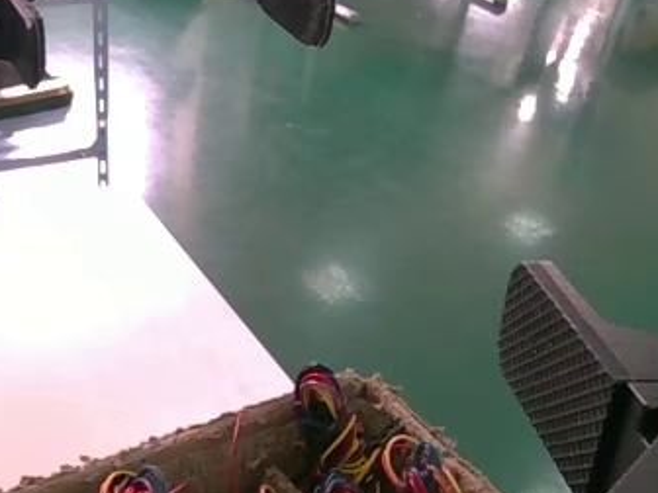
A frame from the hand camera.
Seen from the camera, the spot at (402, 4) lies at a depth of 12.6 ft.
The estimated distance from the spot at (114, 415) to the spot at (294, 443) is 1.2 ft.
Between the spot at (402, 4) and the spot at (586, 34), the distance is 2.5 ft.
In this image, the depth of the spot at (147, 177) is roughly 7.9 ft.
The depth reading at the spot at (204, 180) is 8.0 ft.
